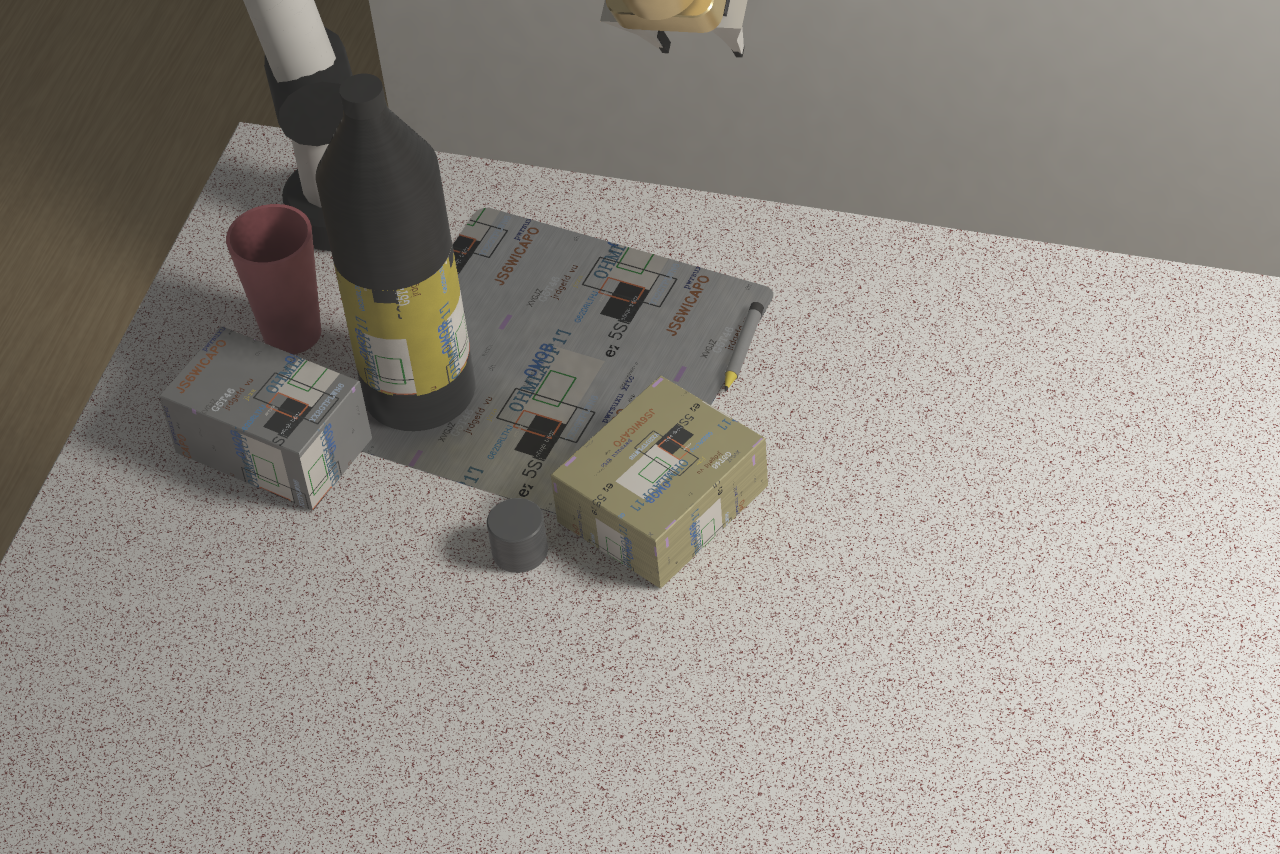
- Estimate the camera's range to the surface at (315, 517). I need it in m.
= 2.07
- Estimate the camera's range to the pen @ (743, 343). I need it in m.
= 2.14
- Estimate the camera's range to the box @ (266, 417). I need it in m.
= 2.05
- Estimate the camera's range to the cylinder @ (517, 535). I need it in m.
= 2.00
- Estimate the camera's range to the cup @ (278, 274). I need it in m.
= 2.11
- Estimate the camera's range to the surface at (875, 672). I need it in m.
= 1.94
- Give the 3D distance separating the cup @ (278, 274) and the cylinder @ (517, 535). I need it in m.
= 0.29
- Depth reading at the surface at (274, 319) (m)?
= 2.15
